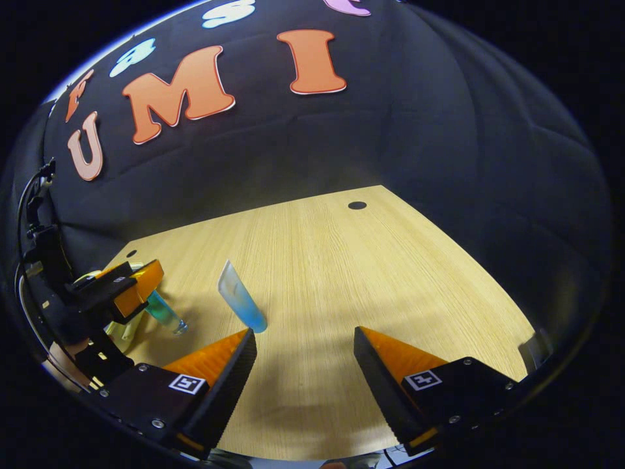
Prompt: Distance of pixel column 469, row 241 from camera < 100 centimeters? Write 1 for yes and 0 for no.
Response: 1

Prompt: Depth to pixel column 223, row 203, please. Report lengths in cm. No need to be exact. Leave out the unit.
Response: 64

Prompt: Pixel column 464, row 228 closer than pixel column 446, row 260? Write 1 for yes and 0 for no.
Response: 0

